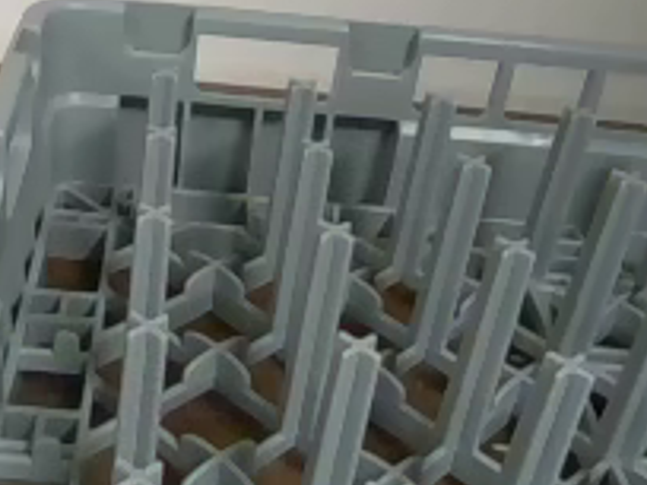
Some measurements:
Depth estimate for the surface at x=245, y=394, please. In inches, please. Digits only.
13.9
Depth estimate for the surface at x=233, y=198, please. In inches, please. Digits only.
18.2
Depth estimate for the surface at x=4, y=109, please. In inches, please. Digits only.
12.4
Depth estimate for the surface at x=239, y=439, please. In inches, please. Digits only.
13.6
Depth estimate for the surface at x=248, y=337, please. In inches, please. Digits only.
15.2
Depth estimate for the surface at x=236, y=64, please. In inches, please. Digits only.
24.3
